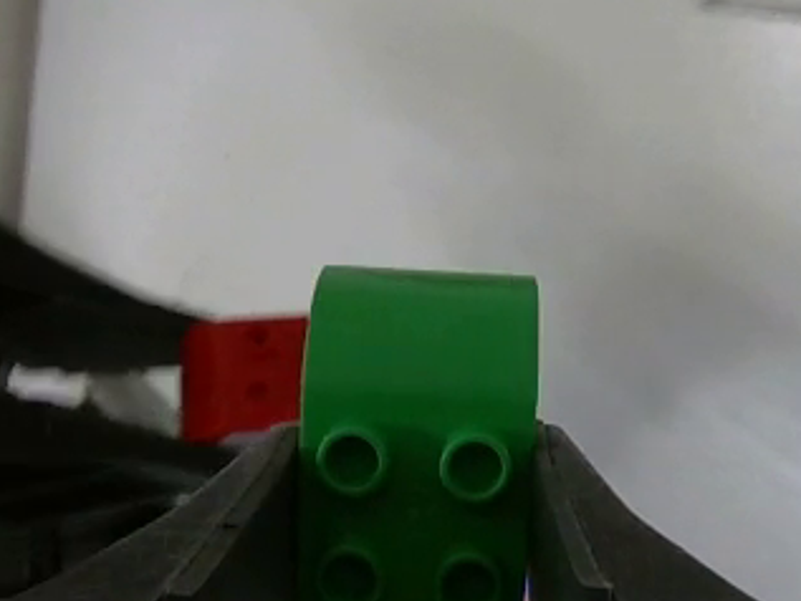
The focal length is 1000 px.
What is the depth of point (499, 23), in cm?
38.7
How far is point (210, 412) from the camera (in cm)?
26.9
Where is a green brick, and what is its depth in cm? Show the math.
Position in the image: (418, 433)
Edges: (302, 440), (532, 453)
Size in pixels = sqrt((532 - 302)**2 + (453 - 440)**2) = 230 px
Actual size ~ 3.0 cm
Distance = focal length * actual size / size in pixels = 1000 * 3.0 / 230 = 13.0 cm
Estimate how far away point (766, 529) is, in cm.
31.7
